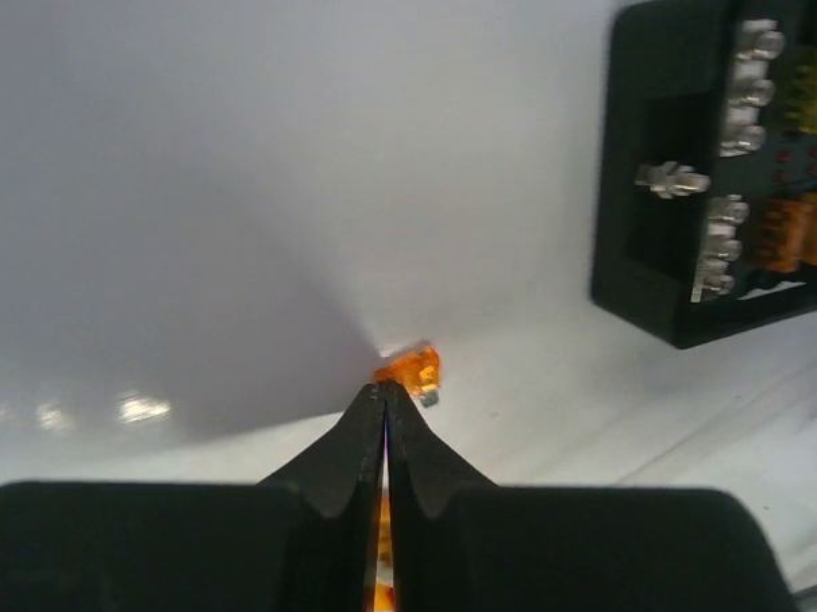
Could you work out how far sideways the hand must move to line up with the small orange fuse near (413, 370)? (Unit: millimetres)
right 14
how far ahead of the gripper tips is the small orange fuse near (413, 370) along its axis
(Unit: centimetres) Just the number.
0.6
